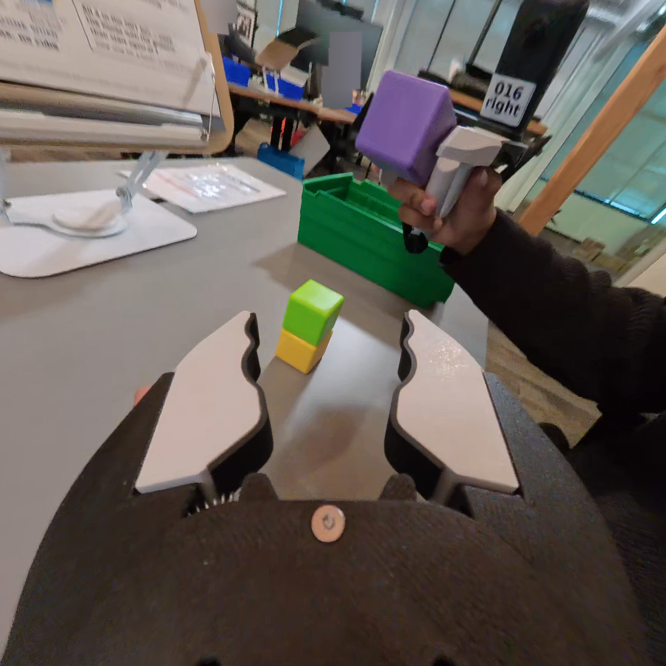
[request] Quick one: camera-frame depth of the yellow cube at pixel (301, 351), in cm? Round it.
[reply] That's 28 cm.
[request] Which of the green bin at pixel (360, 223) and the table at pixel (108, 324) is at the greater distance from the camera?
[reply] The green bin is farther.
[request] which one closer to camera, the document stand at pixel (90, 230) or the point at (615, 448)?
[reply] The point at (615, 448) sits closer.
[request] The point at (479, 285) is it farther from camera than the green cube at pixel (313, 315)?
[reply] yes
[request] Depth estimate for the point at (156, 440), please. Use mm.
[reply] Around 68 mm.
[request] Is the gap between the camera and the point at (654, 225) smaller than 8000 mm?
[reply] yes
